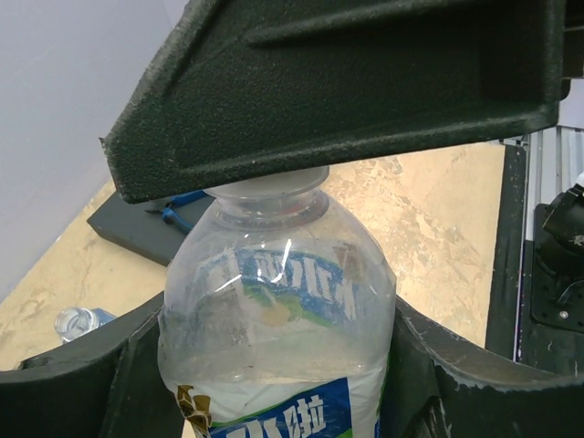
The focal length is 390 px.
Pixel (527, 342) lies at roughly 19 in from the camera.
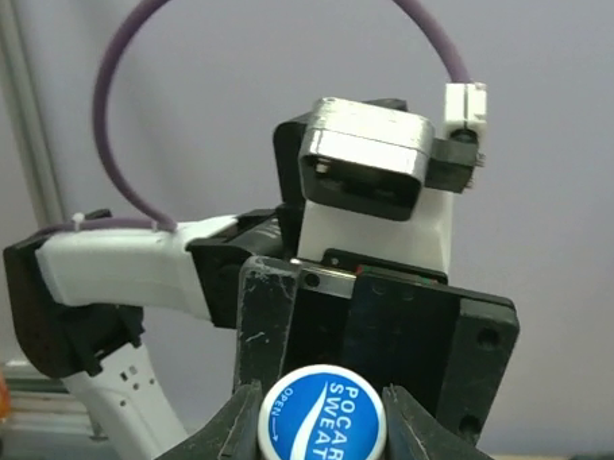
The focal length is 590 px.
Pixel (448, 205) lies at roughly 9 in from the camera.
